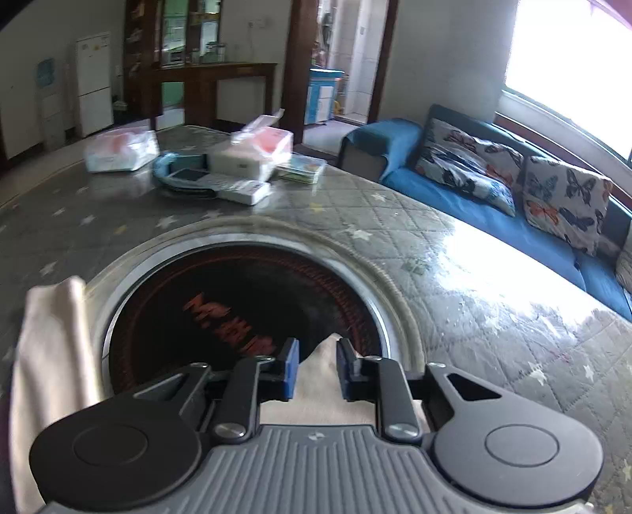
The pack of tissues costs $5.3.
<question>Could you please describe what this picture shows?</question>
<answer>A gripper reaches over a table with a quilted-look cover, a round black panel and a pale cloth, with tissue packs behind and a blue sofa by a window.</answer>
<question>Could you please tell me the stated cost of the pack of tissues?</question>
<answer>$5.3</answer>
<question>Which is nearest the camera out of the point seen at (320,379) and the table seen at (395,245)?</question>
<answer>the point seen at (320,379)</answer>
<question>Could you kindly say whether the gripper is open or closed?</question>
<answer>It is open</answer>
<question>Tell me how far into the scene the cooktop seen at (245,316) sits, measured from the camera. Give it in mm.</question>
<answer>about 240 mm</answer>
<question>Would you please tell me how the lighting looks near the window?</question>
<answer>Very bright and overexposed</answer>
